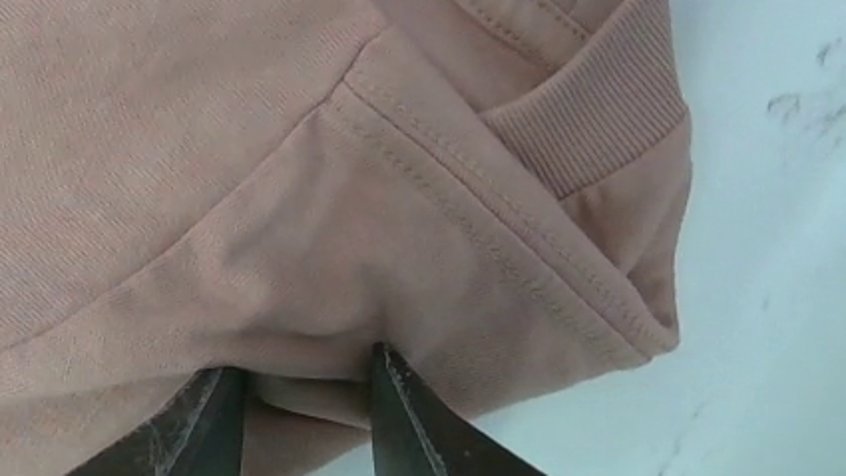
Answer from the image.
fingers to the pinched pink cloth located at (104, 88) forward along the gripper's axis (inches):
1
